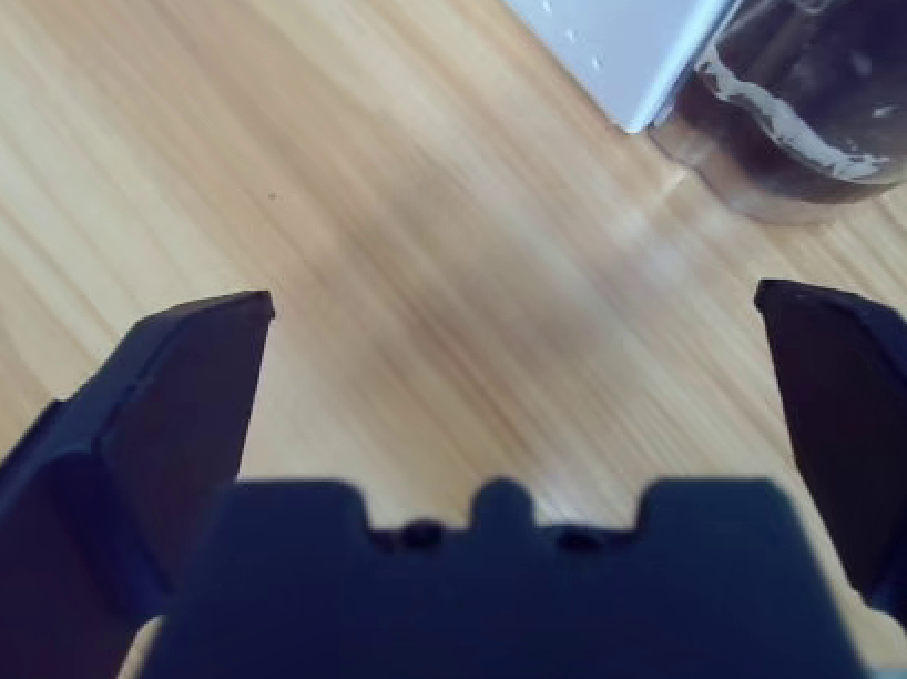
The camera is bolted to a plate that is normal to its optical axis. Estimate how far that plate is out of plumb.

84 degrees.

